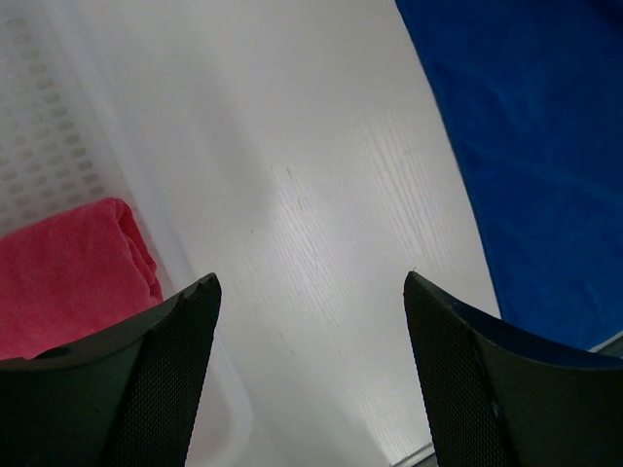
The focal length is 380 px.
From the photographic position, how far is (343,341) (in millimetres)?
352

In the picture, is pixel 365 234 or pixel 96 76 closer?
pixel 96 76

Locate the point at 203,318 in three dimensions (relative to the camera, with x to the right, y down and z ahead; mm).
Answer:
(-37, 27, 128)

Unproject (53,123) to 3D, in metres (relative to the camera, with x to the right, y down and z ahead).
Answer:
(-0.179, -0.079, 0.257)

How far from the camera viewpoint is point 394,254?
34.8 cm

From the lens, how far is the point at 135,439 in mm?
81

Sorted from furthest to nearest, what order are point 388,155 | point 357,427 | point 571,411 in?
point 357,427
point 388,155
point 571,411

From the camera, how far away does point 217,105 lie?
0.940 feet

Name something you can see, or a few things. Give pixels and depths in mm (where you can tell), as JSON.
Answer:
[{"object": "white mesh basket", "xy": [39, 126]}, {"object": "pink-red towel", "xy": [67, 268], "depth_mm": 229}]

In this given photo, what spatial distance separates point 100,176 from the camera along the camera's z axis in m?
0.27

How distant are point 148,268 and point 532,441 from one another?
24.1 centimetres

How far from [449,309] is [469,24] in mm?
312

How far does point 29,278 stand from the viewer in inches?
8.80

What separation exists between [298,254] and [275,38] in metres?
0.17

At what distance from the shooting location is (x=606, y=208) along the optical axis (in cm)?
39.7

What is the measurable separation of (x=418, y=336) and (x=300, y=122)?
22.0 centimetres

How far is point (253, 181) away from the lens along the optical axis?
0.30 meters

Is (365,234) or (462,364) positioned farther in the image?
(365,234)
